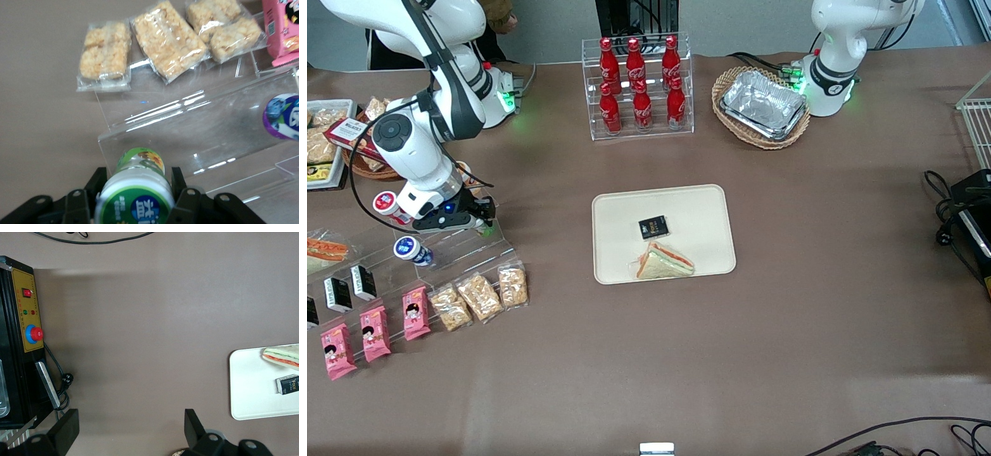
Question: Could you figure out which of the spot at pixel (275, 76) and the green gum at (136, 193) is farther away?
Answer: the spot at pixel (275, 76)

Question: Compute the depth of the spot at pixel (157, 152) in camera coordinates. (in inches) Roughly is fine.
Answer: 8 inches

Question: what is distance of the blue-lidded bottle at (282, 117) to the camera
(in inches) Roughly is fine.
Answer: 7 inches

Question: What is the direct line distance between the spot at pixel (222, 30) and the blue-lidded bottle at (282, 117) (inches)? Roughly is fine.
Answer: 5 inches

